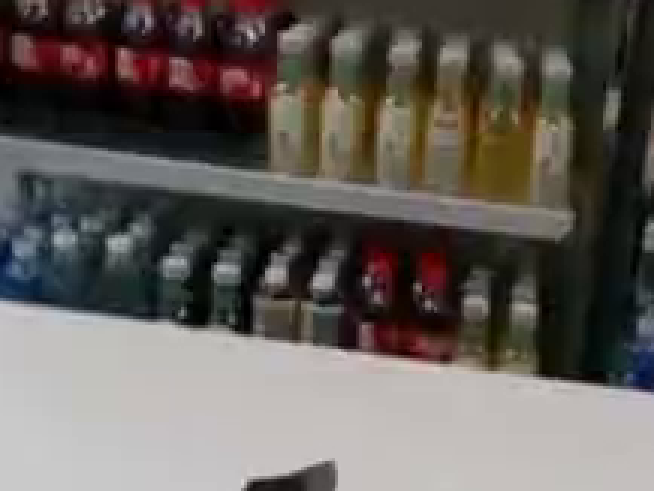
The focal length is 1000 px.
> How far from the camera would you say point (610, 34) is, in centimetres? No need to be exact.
122 centimetres.
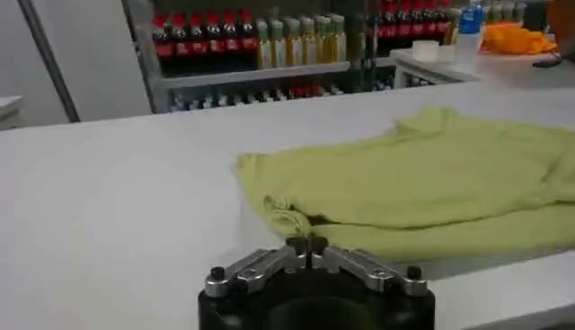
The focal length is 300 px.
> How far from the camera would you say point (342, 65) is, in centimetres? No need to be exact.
143 centimetres.
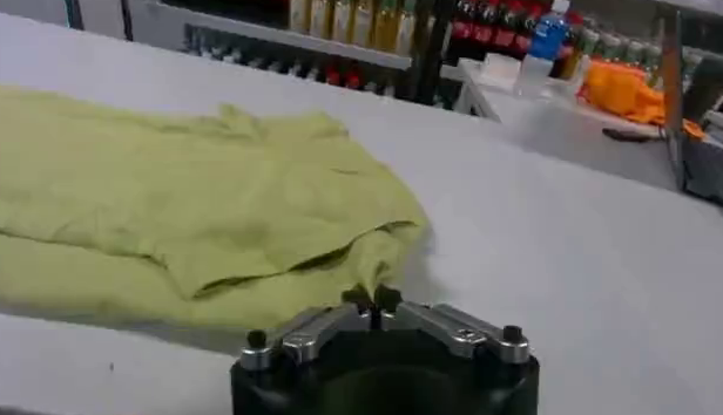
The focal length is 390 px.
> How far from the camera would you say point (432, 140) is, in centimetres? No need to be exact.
56 centimetres.
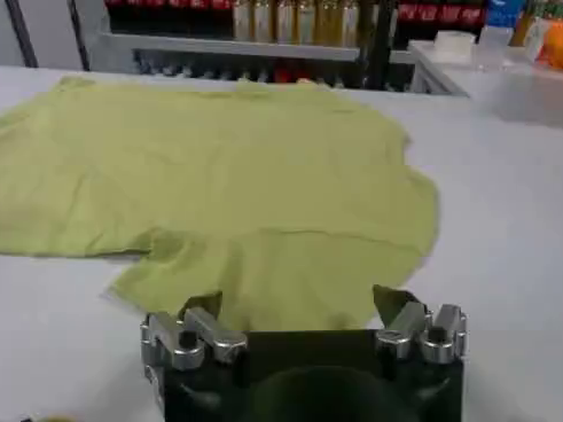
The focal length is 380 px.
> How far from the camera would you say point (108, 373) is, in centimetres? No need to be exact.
20 centimetres.
